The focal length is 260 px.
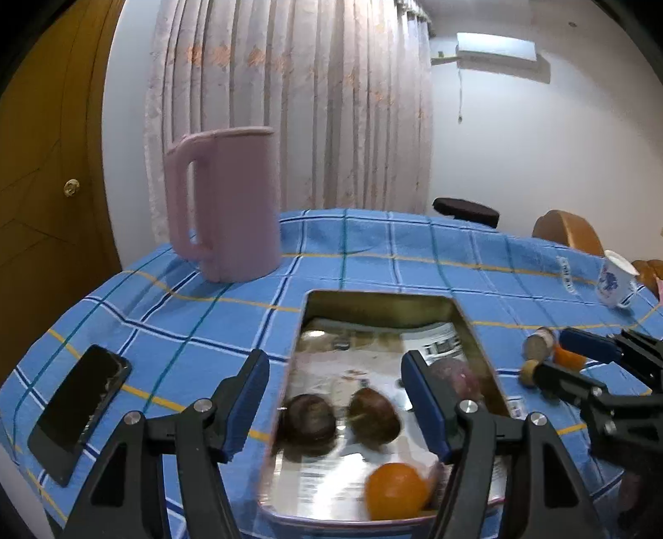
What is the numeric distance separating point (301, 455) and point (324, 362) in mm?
92

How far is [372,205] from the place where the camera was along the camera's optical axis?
5.812ft

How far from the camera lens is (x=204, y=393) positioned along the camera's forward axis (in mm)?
175

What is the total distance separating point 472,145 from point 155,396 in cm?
282.2

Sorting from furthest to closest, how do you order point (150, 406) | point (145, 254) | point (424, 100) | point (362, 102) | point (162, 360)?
point (424, 100), point (362, 102), point (145, 254), point (162, 360), point (150, 406)

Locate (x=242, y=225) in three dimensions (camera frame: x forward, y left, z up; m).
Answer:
(0.332, 0.119, 0.061)

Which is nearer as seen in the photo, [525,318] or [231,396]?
[231,396]

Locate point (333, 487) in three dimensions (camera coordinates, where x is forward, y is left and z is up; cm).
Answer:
(11.6, -0.1, -13.2)

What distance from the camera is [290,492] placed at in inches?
4.37

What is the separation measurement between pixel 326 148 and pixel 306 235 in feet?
3.48

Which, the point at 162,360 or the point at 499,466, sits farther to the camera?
the point at 162,360

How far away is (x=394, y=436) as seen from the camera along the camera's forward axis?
5.30 inches

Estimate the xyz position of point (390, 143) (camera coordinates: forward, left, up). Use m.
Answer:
(1.785, -0.449, 0.974)

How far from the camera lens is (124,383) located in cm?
16.8

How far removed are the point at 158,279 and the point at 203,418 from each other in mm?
326

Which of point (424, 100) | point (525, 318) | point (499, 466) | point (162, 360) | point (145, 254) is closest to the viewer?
point (499, 466)

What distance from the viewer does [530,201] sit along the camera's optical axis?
75.87 inches

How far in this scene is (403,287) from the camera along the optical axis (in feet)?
1.14

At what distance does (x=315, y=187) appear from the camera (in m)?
1.33

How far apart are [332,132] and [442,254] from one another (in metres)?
1.17

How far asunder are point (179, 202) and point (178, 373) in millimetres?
186

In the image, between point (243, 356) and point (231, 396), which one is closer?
point (231, 396)

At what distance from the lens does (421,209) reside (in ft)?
8.03
